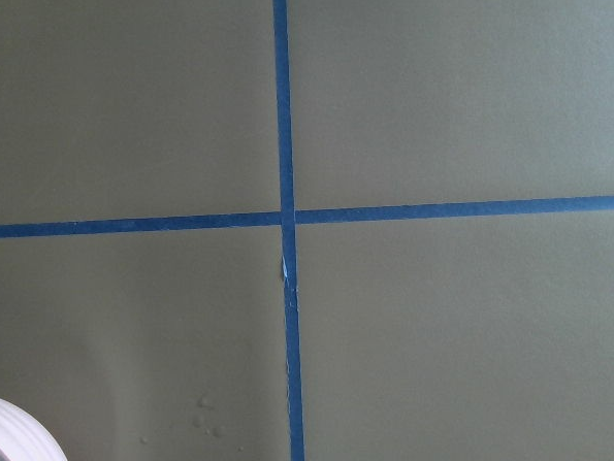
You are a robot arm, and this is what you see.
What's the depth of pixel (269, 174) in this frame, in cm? 35.8 centimetres
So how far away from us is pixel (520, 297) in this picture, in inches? 13.8 inches
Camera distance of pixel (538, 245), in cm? 35.2 centimetres
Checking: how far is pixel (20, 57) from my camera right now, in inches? 14.4 inches
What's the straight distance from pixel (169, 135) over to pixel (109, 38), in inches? 3.5 inches
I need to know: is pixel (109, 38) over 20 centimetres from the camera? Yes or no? yes
